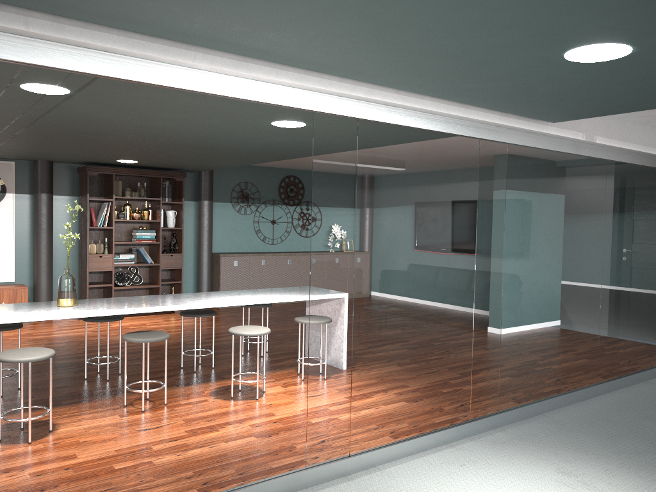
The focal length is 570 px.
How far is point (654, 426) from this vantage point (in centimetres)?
385

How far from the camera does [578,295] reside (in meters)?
4.32

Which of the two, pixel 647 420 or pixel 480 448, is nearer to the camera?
pixel 480 448

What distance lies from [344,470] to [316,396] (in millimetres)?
455

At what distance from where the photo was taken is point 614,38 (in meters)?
2.08

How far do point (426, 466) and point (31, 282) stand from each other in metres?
6.12

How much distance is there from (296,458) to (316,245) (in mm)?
1263

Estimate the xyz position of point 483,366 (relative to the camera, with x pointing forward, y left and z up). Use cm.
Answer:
(367, -101, -78)

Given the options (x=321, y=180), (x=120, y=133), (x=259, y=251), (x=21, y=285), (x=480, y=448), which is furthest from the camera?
(x=259, y=251)

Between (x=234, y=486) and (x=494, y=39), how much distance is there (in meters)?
2.38

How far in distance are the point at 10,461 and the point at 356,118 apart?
2.62 metres

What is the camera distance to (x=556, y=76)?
2.62 m

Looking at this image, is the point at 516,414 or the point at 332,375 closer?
the point at 332,375

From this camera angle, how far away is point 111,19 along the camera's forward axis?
200 cm

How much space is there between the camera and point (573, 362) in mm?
4319

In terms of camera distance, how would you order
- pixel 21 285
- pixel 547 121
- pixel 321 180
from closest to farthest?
pixel 321 180, pixel 547 121, pixel 21 285

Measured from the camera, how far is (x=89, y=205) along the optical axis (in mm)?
7662

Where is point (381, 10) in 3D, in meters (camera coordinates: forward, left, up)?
(1.86, -0.18, 0.77)

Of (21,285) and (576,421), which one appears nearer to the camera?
(576,421)

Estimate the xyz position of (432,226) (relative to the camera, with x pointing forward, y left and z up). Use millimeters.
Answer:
(3327, -613, 114)

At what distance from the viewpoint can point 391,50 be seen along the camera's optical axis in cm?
228

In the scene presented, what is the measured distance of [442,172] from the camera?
132 inches

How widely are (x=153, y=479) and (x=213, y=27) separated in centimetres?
221
